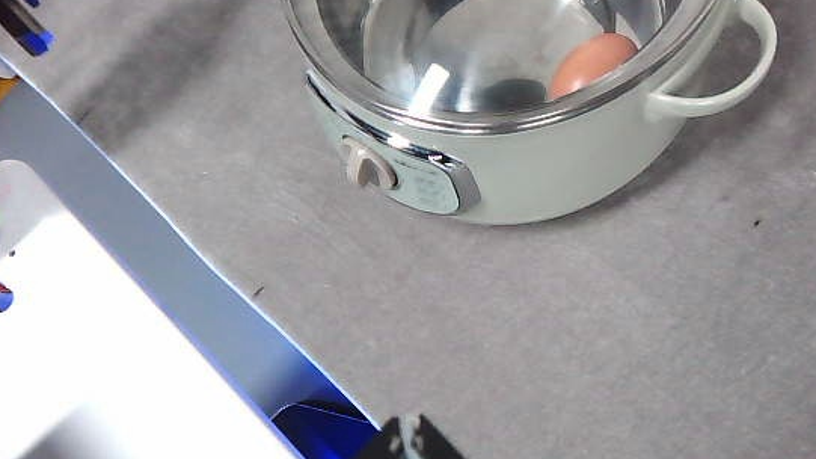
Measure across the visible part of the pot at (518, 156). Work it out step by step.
Actual size ≈ 22.2 cm
Edges: (306, 83), (759, 83)
Size in the image = 759 − 306 = 453 px
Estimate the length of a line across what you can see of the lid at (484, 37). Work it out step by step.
Actual size ≈ 19.0 cm
Edges: (296, 37), (688, 37)
Size in the image = 688 − 296 = 392 px
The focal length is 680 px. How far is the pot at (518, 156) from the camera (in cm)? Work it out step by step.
Distance from the camera = focal length × actual size ÷ size in the image = 680 × 22.2 ÷ 453 = 33.3 cm
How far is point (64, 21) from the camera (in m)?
0.570
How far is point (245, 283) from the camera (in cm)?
47.6
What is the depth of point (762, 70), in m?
0.318
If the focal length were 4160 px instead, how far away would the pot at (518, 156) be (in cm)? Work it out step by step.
Distance from the camera = focal length × actual size ÷ size in the image = 4160 × 22.2 ÷ 453 = 203.9 cm
